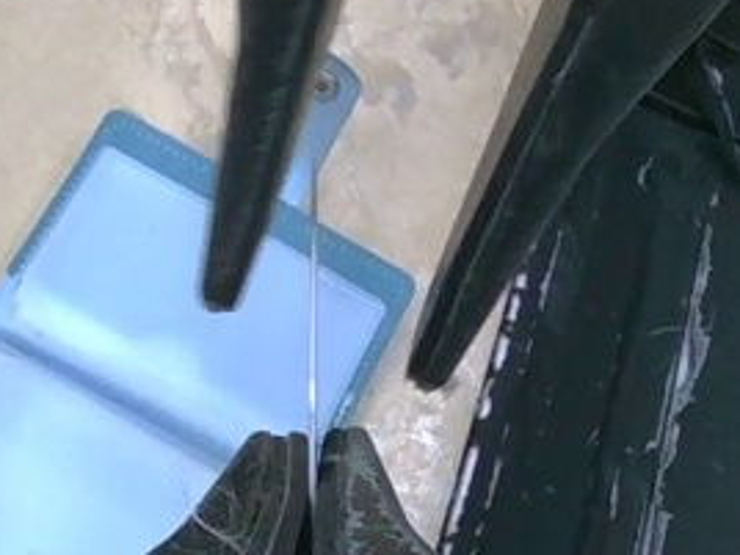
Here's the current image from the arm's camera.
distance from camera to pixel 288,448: 0.132 m.
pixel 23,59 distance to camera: 0.362 m.
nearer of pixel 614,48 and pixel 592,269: Pixel 614,48.
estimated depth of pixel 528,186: 0.138 m.
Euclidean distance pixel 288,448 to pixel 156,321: 0.208 m.
